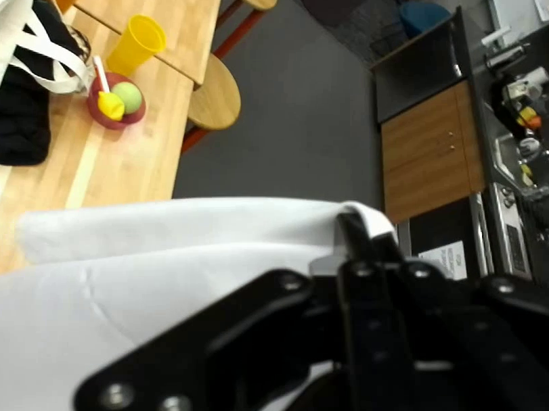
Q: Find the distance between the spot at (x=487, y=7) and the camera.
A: about 420.1 cm
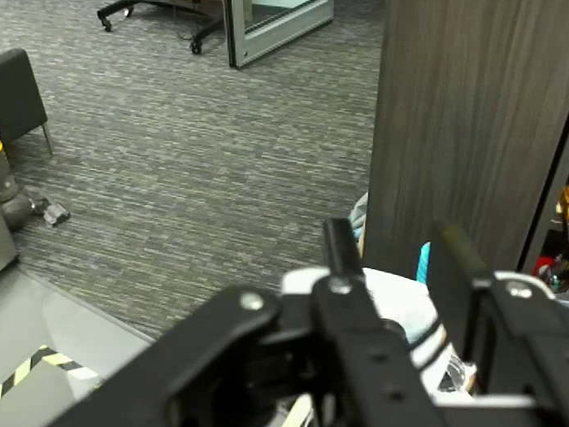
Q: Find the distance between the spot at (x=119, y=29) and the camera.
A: about 476.1 cm
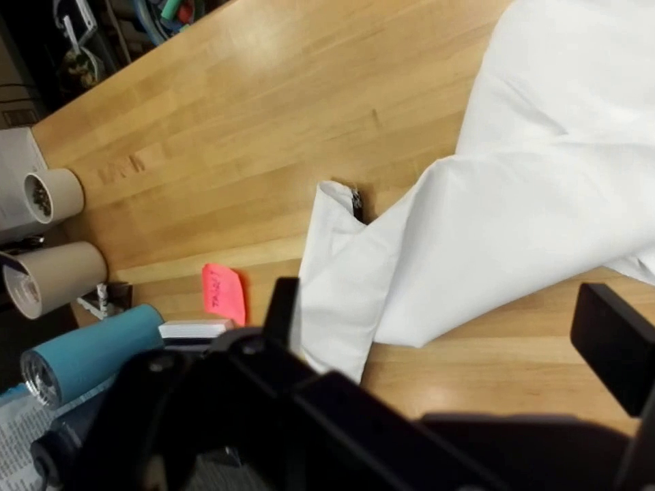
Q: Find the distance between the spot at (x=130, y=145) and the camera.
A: about 69.9 cm
